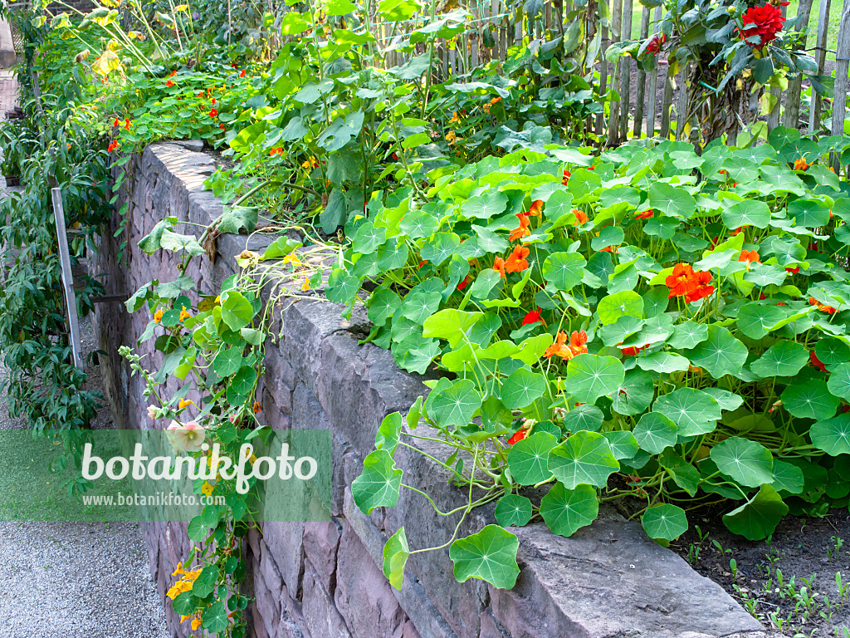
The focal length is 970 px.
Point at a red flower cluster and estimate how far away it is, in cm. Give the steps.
Position in the image: (688, 283)
Opposite edges: (665, 280), (713, 287)
Apparent span = √((713 − 665)² + (287 − 280)²) = 49 px
True span ≈ 7.4 cm
Distance = focal length × true span ÷ apparent span = 970 × 7.4 ÷ 49 = 146.5 cm
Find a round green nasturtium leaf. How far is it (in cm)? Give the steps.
Position in the image: (487, 557)
Opposite edges: (449, 555), (516, 559)
Apparent span = √((516 − 449)² + (559 − 555)²) = 67 px
True span ≈ 8.9 cm
Distance = focal length × true span ÷ apparent span = 970 × 8.9 ÷ 67 = 128.9 cm
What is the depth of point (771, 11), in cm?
189.2
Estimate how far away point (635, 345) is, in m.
1.44
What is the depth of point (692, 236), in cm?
174.3
